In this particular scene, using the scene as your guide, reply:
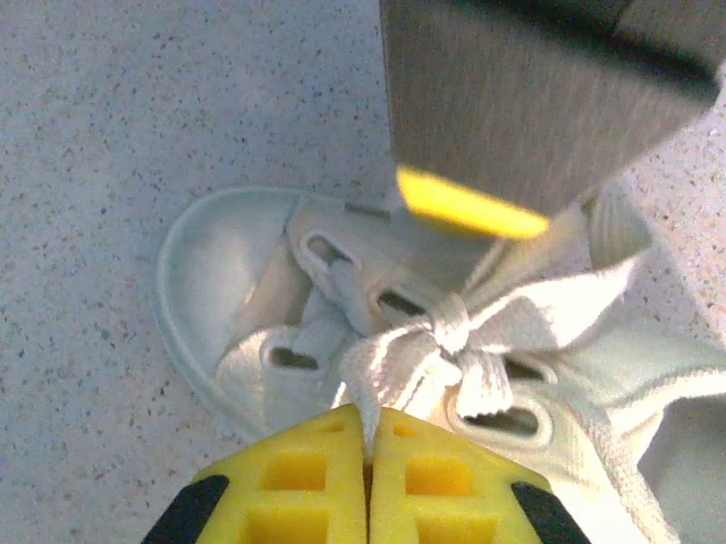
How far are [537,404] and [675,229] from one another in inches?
5.69

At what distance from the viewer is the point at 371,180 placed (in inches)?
8.26

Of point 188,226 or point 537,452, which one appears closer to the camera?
point 537,452

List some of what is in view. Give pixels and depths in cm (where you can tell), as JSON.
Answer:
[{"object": "eyelets", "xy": [397, 304], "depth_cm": 13.2}, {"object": "laces", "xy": [391, 367]}, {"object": "knot", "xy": [456, 329], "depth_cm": 9.8}]

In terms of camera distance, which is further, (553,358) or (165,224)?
(165,224)

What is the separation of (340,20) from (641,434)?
0.24 metres

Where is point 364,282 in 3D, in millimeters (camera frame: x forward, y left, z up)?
(134, -1, -3)

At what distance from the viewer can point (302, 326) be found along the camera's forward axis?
0.450ft

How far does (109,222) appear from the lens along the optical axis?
0.704 feet

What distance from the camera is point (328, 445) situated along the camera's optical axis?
73 mm

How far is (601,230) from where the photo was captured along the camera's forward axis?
0.371 ft

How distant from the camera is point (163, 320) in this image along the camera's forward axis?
0.492ft

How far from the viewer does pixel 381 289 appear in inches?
5.22

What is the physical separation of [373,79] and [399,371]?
181 millimetres

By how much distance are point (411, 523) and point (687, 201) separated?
205 millimetres

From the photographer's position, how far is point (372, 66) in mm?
231

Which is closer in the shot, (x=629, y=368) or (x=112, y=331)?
(x=629, y=368)

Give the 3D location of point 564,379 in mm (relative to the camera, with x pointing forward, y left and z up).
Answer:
(98, -45, -24)
